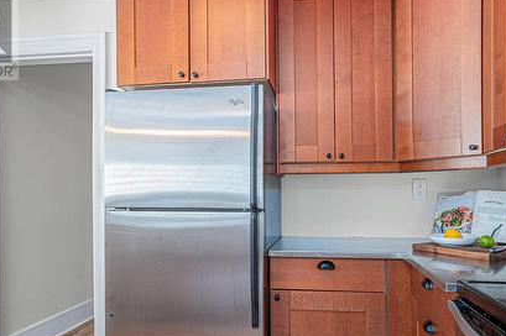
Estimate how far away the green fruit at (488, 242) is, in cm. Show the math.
Endpoints: (477, 241), (496, 241)
Physical size ≈ 8.3 cm
Size in pixels = 496 - 477 = 19 px
Focal length ≈ 390 px
Depth = focal length * physical size / size in pixels = 390 * 8.3 / 19 = 170.4 cm
